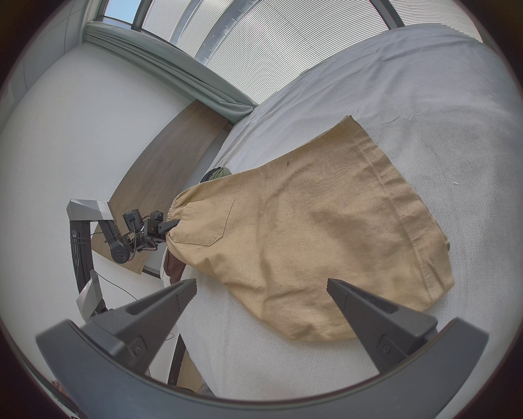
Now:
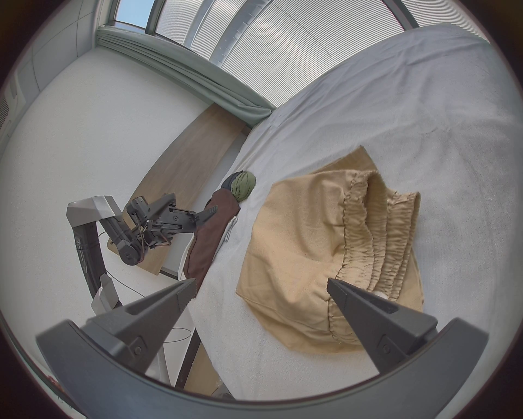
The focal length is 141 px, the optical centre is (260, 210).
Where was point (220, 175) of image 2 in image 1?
[200, 172]
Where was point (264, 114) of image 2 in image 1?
[246, 111]
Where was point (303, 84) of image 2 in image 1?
[285, 82]
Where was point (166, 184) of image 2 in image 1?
[147, 181]
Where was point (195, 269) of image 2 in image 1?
[174, 264]
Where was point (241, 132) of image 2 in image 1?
[222, 129]
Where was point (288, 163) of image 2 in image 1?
[259, 158]
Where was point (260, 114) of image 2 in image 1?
[242, 111]
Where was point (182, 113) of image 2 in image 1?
[164, 110]
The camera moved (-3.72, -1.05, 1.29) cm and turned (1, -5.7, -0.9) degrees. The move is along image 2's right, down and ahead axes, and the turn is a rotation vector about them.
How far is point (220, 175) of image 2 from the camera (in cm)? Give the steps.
In image 1: (200, 172)
Lens distortion: small
Without the rotation = (200, 172) rotated by (-1, 5.7, 0.9) degrees = (217, 175)
Shift in x = 217 - 220 = -3 px, too small to triangulate
Depth ≈ 108.6 cm
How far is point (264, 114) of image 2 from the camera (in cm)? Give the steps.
In image 1: (246, 111)
Lens distortion: too large to triangulate
Depth ≈ 108.6 cm
